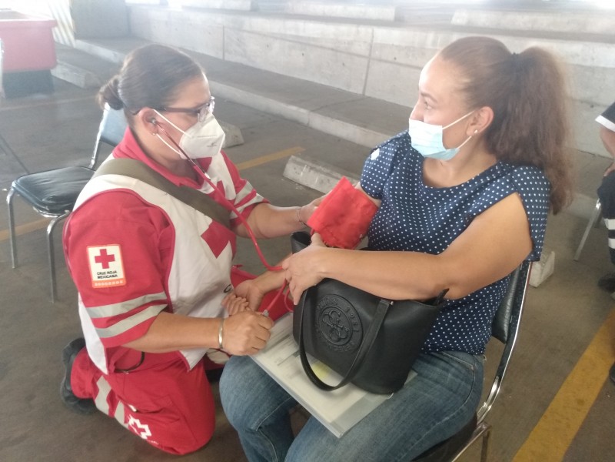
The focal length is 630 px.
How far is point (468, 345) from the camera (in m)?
1.119
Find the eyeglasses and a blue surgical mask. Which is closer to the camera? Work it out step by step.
Eyeglasses: at (195, 111), depth ≈ 120.5 cm
Blue surgical mask: at (432, 139), depth ≈ 108.2 cm
Depths: 108.2 < 120.5
Answer: blue surgical mask
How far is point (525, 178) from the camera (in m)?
1.033
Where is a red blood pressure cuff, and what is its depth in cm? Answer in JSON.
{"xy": [343, 215], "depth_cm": 119.8}
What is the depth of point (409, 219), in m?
1.137
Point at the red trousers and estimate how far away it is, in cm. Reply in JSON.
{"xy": [152, 399], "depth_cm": 128.2}
